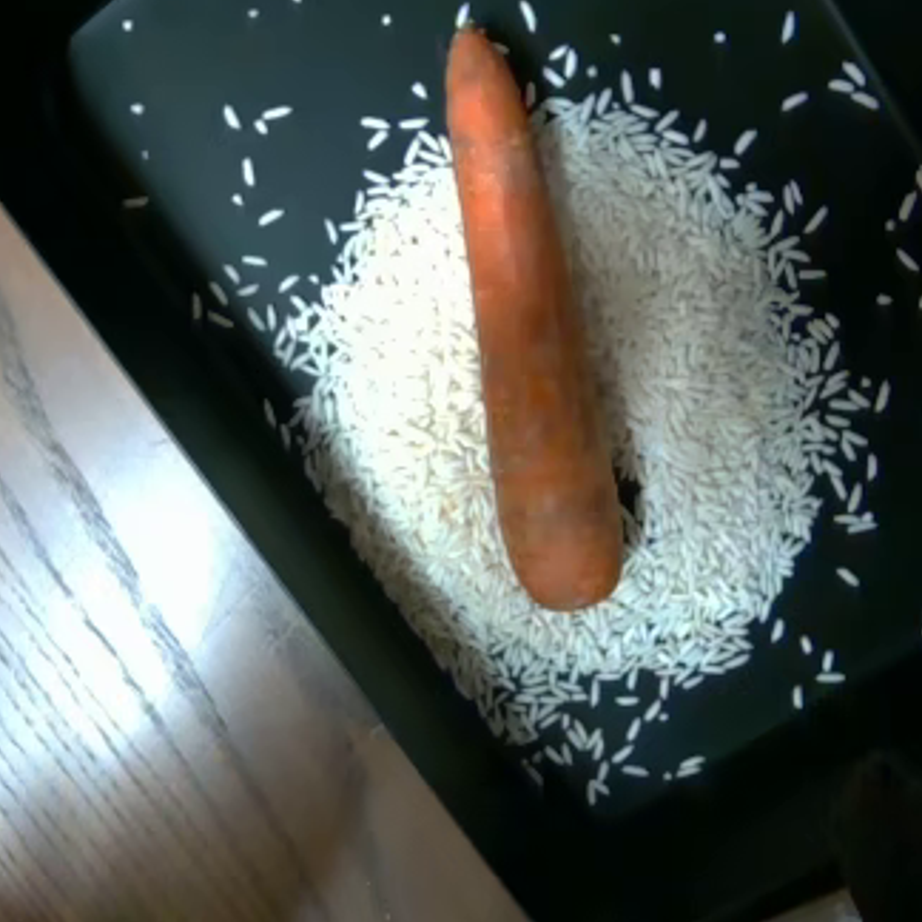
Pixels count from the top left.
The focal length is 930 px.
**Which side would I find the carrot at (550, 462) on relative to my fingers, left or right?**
right

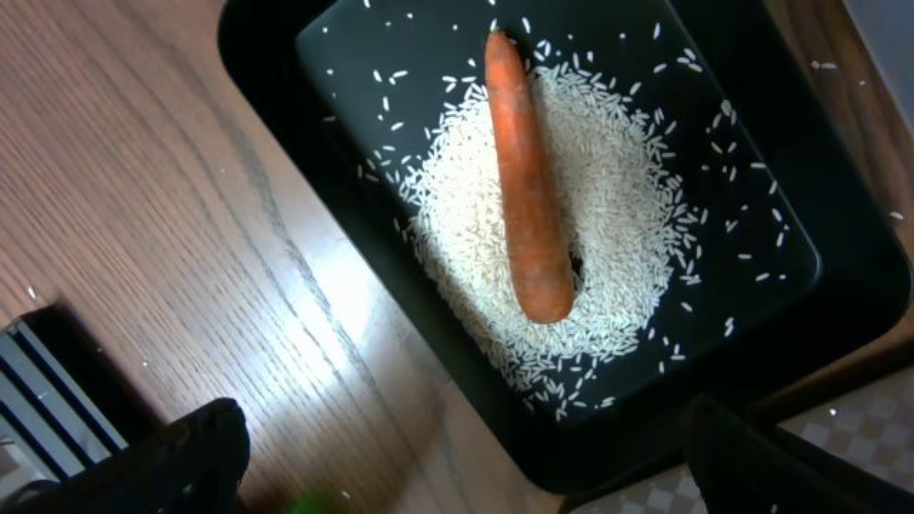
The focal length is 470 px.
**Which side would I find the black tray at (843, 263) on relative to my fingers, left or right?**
right

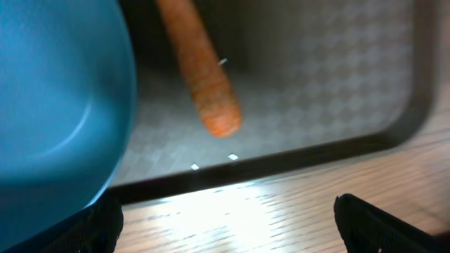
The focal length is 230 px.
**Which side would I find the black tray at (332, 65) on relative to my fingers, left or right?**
right

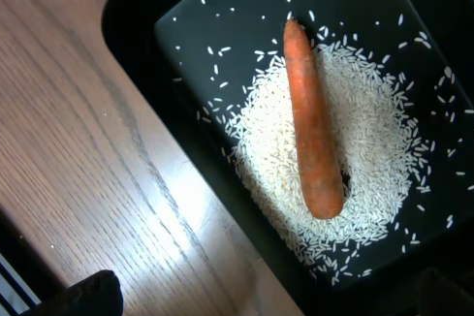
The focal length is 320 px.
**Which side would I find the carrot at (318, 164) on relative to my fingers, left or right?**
right

